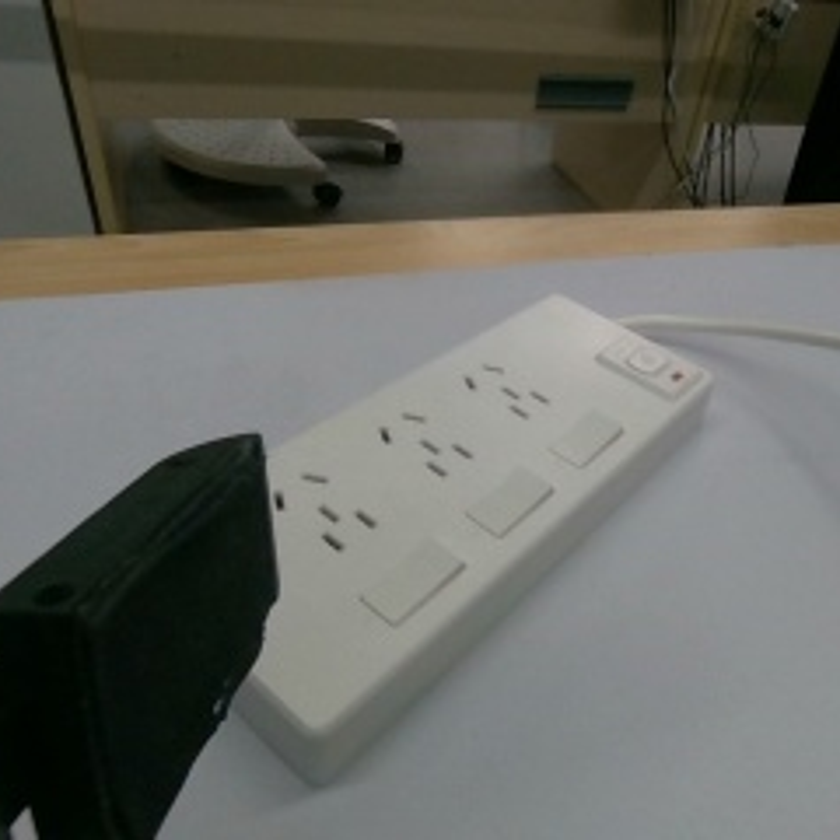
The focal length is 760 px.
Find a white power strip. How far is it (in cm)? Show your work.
Position in the image: (442, 491)
Edge pixels: (343, 411), (522, 594)
Size in pixels = sqrt((522 - 343)^2 + (594 - 411)^2) = 256 px
Real size ≈ 8.8 cm
Depth = focal length * real size / size in pixels = 760 * 8.8 / 256 = 26.1 cm
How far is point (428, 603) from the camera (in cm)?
20.9
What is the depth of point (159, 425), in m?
0.280
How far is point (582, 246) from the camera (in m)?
0.488
